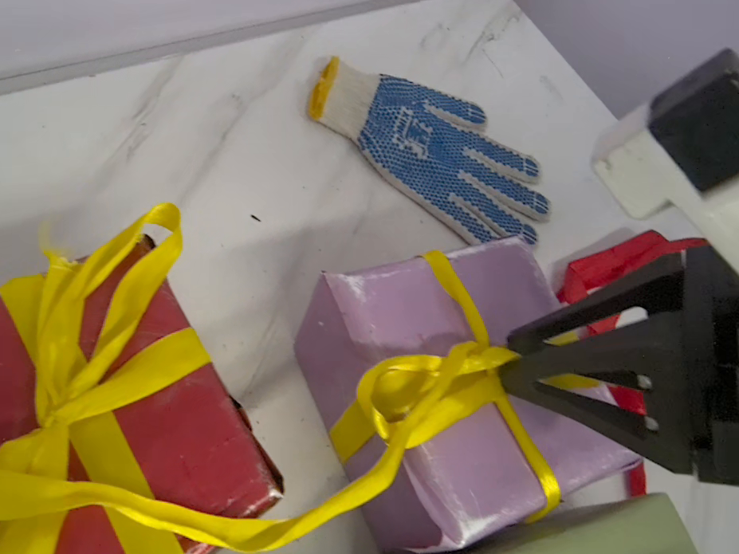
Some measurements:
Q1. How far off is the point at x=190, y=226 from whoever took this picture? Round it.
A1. 14 inches

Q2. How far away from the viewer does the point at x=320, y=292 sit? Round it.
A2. 12 inches

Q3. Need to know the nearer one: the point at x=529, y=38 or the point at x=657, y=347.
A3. the point at x=657, y=347

